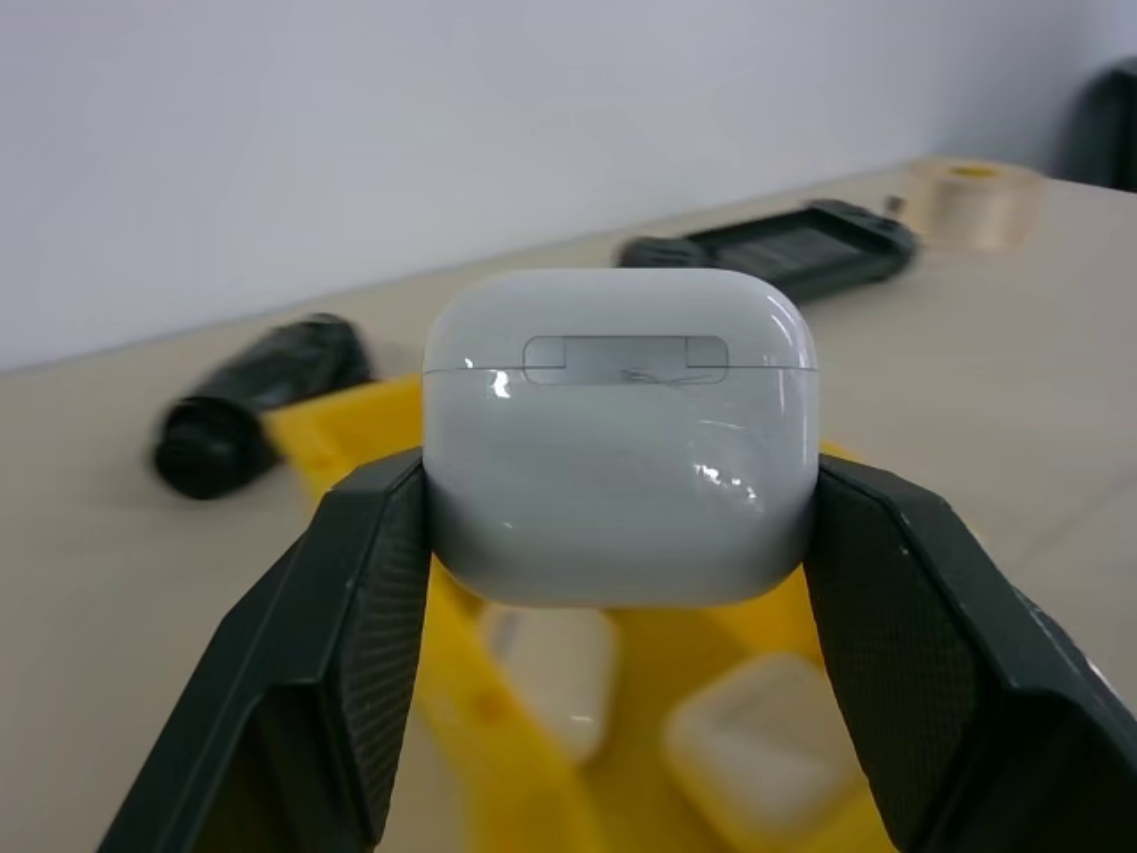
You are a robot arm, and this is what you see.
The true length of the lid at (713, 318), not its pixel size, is five centimetres.
